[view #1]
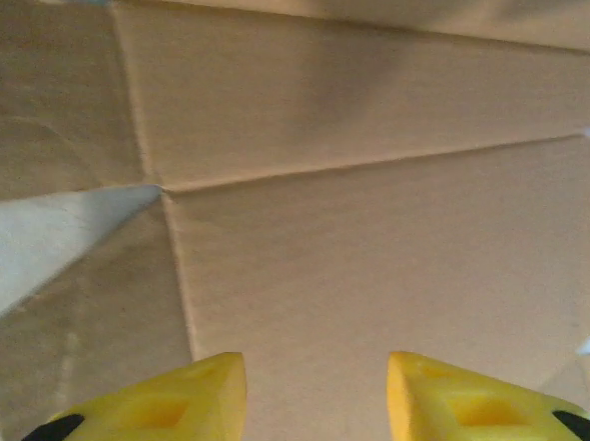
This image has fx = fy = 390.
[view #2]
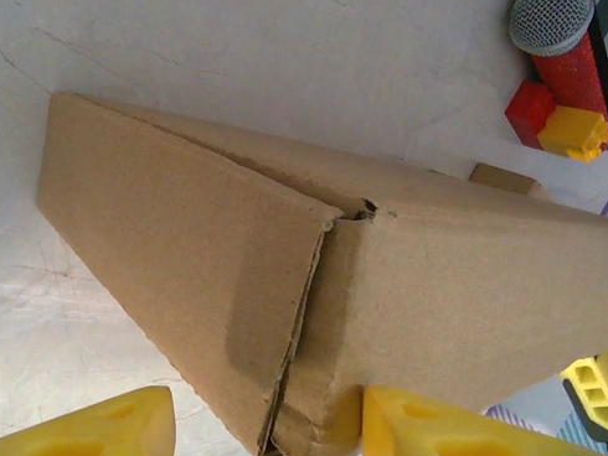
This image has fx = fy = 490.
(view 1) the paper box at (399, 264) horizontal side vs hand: right
